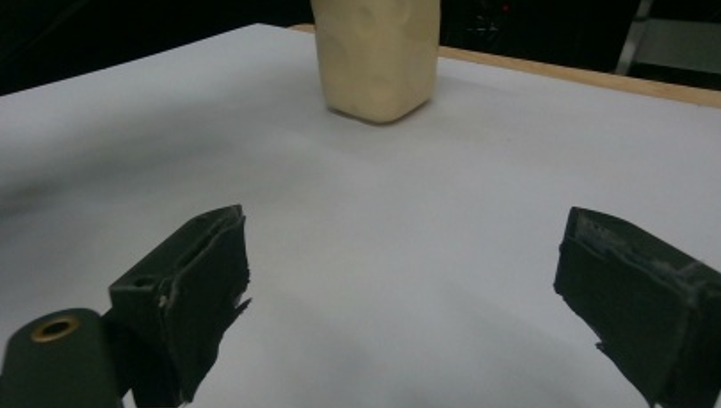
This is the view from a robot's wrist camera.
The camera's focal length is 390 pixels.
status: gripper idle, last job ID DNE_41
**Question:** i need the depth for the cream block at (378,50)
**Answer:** 28.1 cm

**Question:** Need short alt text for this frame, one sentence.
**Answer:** Open dark gripper over a white tabletop with a cream dimpled object beyond it.

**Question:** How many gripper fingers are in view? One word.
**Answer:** Two

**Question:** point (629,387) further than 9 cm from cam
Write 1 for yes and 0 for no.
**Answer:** 1

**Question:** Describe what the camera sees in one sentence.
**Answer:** Two dark, worn gripper fingers are spread apart over a white surface, with a cream-coloured object with round dimples standing near the far edge.

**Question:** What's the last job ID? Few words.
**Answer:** DNE_41

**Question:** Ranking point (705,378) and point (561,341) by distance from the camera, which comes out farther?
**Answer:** point (561,341)

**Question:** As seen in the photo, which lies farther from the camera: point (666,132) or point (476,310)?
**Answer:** point (666,132)

